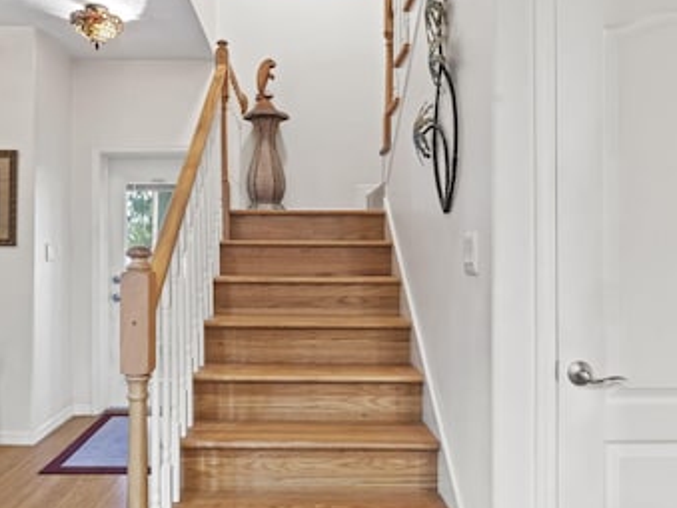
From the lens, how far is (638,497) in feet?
5.41

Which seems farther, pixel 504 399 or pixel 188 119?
pixel 188 119

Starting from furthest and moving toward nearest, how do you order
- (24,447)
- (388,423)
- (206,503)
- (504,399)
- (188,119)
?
(188,119) > (24,447) > (388,423) > (206,503) > (504,399)

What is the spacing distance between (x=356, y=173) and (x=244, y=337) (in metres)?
2.13

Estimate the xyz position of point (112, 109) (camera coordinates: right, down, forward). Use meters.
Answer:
(-1.67, -1.07, 4.21)

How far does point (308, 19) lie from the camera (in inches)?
170

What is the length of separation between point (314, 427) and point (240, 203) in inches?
93.6

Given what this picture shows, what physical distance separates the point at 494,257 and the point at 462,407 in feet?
1.71

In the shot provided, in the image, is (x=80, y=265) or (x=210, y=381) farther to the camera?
(x=80, y=265)

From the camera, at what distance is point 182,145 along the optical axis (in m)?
4.19

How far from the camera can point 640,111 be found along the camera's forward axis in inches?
64.3

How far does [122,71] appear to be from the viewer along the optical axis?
4201 millimetres

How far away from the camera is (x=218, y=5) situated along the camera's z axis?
4.27 metres

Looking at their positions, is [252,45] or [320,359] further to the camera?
[252,45]

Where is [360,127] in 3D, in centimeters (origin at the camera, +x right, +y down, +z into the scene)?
(15, -94, 435)

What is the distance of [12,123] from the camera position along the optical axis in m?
3.63

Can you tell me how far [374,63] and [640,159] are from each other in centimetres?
299

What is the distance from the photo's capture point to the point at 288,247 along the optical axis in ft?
10.1

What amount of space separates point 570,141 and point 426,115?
79 cm

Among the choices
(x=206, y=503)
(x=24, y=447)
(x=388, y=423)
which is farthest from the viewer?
(x=24, y=447)

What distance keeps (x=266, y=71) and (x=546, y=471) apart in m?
3.02

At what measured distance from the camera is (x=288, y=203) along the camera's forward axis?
4328 mm

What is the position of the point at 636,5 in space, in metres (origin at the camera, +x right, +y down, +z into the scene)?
(0.80, -0.67, 1.63)
